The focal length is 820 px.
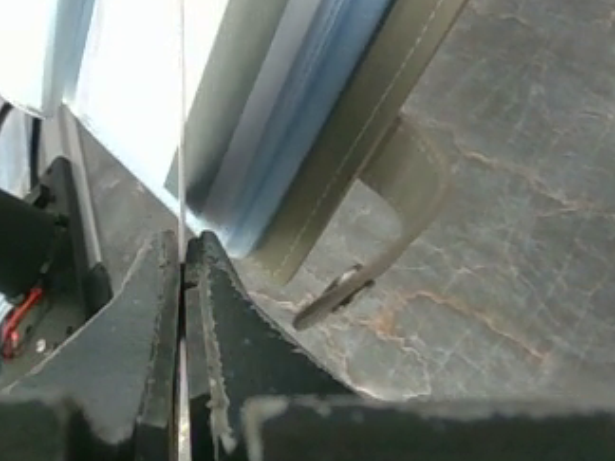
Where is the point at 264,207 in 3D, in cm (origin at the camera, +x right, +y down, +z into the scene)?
(-1.0, -0.5, 17.7)

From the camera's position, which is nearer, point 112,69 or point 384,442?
point 384,442

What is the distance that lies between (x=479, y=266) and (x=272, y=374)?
22.0 cm

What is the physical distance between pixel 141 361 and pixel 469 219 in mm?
234

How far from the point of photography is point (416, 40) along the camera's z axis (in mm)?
144

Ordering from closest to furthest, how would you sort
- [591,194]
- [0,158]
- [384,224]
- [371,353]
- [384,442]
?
1. [384,442]
2. [591,194]
3. [371,353]
4. [384,224]
5. [0,158]

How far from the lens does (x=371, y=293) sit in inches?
12.87

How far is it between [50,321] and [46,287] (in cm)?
3.0

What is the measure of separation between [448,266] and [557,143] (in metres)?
0.057

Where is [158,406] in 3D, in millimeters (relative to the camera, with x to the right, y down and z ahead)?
(-14, 16, 74)

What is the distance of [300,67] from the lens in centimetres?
15.6

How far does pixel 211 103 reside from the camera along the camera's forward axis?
0.171 m

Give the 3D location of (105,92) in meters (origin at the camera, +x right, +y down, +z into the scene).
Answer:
(-0.050, -0.034, 0.195)

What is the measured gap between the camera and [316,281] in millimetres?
353

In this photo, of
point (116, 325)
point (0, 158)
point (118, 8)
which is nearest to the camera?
point (116, 325)

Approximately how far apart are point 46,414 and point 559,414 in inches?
0.85

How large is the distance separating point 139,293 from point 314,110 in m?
0.064

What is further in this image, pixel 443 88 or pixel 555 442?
pixel 443 88

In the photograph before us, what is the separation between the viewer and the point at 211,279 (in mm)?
115

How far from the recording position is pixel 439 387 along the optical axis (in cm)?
28.7

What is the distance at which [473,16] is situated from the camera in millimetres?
353

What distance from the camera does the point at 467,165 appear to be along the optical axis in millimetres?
320

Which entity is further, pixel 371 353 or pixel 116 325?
pixel 371 353
